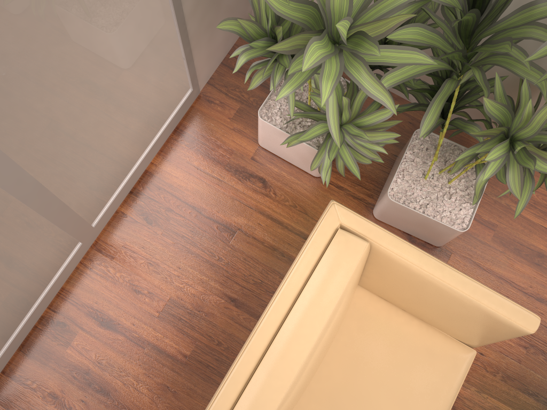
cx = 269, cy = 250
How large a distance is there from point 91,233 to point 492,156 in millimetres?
1883

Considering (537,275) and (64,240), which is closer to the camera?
(64,240)

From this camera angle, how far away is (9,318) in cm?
214

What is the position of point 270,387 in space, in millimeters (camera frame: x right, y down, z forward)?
(1, 452, 1555)

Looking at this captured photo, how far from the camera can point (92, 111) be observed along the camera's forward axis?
6.14ft

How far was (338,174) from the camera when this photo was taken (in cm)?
263

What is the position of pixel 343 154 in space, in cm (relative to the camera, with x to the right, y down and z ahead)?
(33, -43, 211)

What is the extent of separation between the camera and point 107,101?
1932 mm

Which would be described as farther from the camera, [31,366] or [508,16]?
[31,366]

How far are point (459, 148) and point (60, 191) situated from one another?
74.3 inches

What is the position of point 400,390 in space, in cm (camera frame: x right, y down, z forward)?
(54, 58, 195)

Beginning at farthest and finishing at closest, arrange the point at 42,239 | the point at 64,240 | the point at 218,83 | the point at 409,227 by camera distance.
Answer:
1. the point at 218,83
2. the point at 409,227
3. the point at 64,240
4. the point at 42,239

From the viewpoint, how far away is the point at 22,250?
6.37 feet

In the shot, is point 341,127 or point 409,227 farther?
point 409,227

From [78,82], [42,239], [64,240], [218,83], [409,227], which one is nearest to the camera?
[78,82]

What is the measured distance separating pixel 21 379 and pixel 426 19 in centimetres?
250

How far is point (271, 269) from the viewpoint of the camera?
8.18 feet

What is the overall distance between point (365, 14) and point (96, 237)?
5.76 ft

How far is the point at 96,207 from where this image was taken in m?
2.32

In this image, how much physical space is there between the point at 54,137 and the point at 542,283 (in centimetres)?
245

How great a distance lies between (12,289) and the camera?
2030 mm

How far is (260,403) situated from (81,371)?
122 cm

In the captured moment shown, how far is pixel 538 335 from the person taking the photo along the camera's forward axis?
2451 mm
